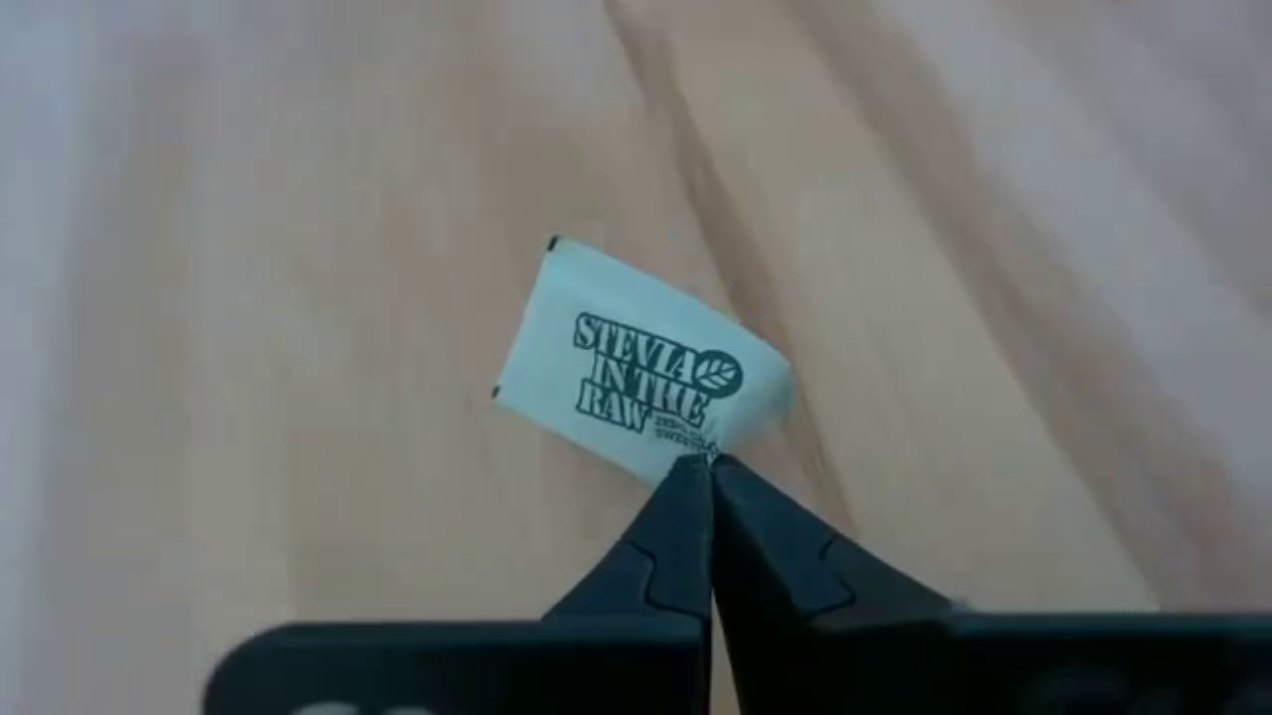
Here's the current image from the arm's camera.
Does the pale green Stevia packet seen at (638,374) measure less than 1.6 centimetres from side to side?
no
Actual length of the pale green Stevia packet seen at (638,374), please.
roughly 4.3 centimetres
